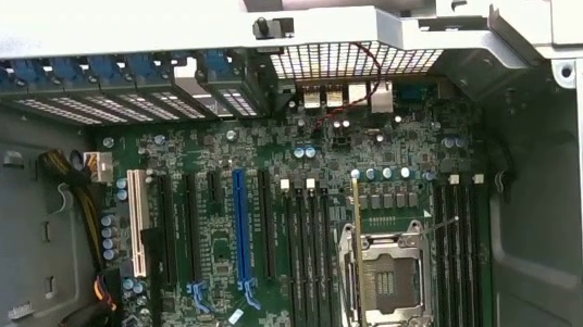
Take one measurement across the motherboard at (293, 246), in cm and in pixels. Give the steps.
Real span: about 32.0 cm
Edges: (108, 266), (489, 226)
Span in the image = sqrt((489 - 108)^2 + (266 - 226)^2) = 383 px
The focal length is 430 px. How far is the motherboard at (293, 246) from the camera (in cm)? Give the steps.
Distance = focal length * real span / span in the image = 430 * 32.0 / 383 = 35.9 cm
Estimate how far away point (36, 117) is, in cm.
28.7
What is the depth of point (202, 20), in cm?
20.3
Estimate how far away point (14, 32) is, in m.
0.200
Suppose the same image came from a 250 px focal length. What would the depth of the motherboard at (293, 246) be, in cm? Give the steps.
Distance = focal length * real span / span in the image = 250 * 32.0 / 383 = 20.9 cm
